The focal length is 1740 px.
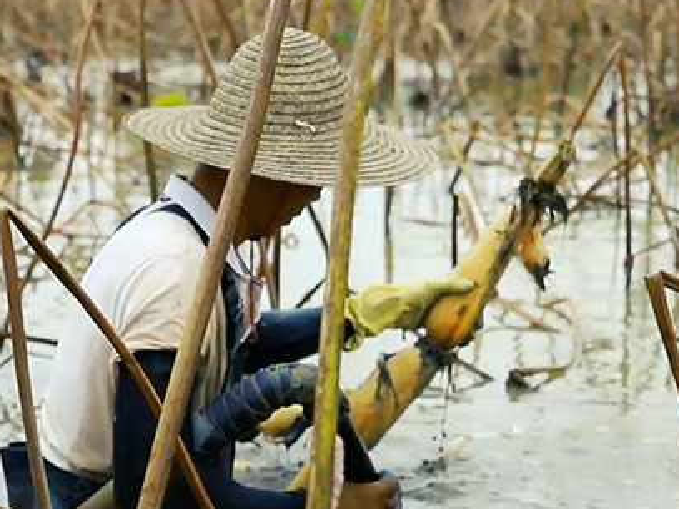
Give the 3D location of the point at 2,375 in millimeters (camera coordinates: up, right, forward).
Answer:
(-323, -901, 4682)

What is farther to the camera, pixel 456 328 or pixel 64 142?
pixel 64 142

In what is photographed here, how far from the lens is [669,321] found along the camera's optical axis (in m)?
2.47

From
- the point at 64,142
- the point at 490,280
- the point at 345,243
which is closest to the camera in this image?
the point at 345,243

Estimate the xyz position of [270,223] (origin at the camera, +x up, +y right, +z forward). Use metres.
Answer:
(0.06, -0.12, 3.13)

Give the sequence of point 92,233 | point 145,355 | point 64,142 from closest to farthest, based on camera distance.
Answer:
point 145,355 → point 92,233 → point 64,142

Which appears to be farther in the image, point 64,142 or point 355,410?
point 64,142

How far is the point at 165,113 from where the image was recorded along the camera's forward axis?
3.31m

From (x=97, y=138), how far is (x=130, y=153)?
1.64 ft

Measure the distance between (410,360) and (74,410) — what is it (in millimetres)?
810

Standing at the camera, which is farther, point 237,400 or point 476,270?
point 476,270

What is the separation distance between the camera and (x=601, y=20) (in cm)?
1042

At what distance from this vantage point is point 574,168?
751 centimetres

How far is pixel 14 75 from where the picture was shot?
21.8 feet

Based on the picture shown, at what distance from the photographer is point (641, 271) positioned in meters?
5.78

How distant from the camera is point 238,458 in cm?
402

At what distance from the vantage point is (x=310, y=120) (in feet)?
10.1

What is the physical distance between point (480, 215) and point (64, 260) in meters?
1.53

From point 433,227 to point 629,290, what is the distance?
117 centimetres

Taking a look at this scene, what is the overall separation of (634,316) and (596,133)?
11.2 feet

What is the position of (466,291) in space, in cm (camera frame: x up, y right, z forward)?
(-8, 26, 353)

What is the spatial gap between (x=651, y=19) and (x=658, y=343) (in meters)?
3.55

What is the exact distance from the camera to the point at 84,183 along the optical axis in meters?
7.39
